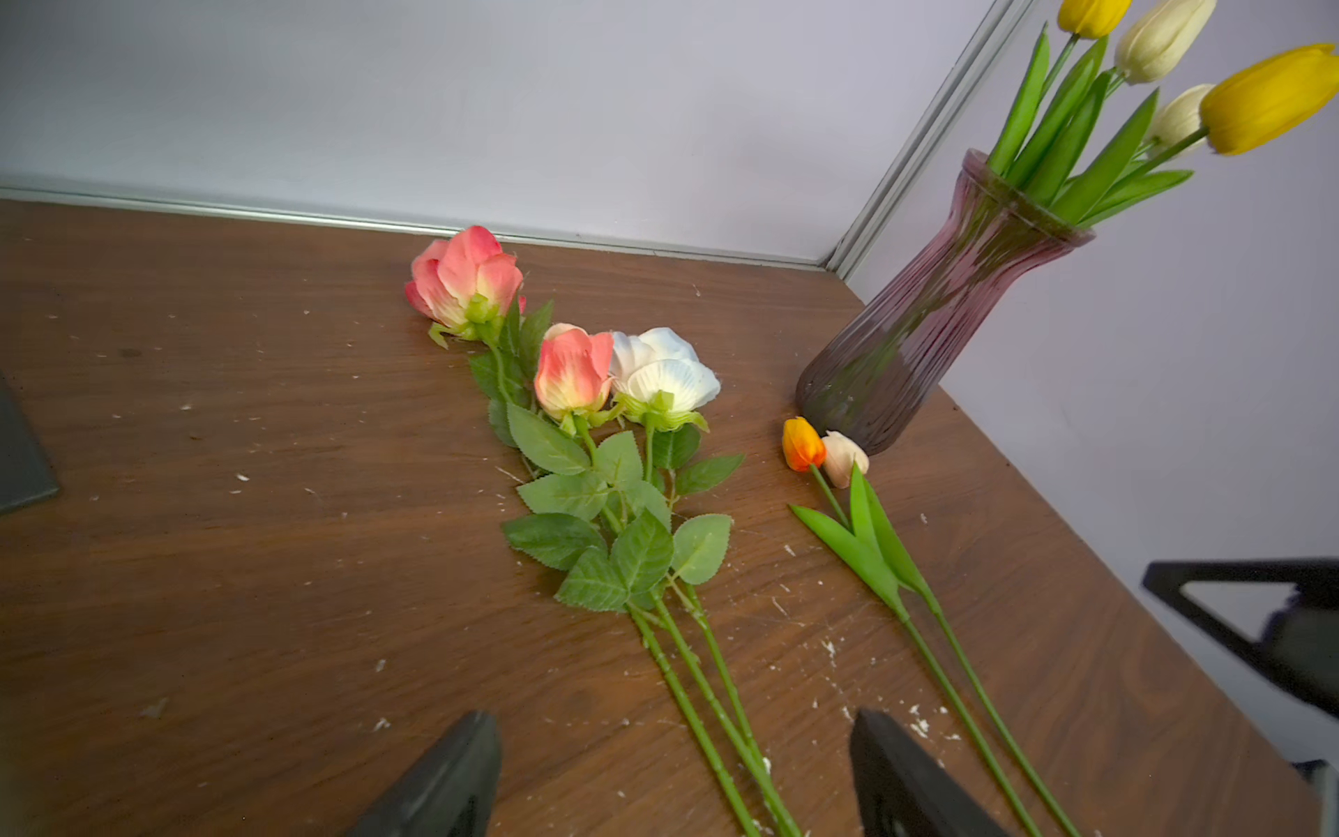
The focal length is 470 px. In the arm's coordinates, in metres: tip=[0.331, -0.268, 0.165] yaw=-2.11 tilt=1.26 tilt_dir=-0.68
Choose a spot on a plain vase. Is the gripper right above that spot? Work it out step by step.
Plain vase: pixel (867, 381)
Going straight down, the gripper lands at: (533, 828)
Error right in the image ~ 0.213 m
Error up in the image ~ 0.287 m
Image right, in the arm's axes = (cos(yaw), sin(yaw)) = (cos(-2.11), sin(-2.11)) = (-0.513, -0.858)
Image up, in the arm's axes = (-sin(yaw), cos(yaw)) = (0.858, -0.513)
Move = error right * image right + error up * image up = 0.213 * (-0.513, -0.858) + 0.287 * (0.858, -0.513) = (0.137, -0.330) m
New position = tip + move = (0.331, -0.268) + (0.137, -0.330) = (0.468, -0.598) m
Distance to move = sqrt(0.137**2 + (-0.330)**2) = 0.357 m
Lined up (within 0.02 m)? 0.357 >= 0.02, so no
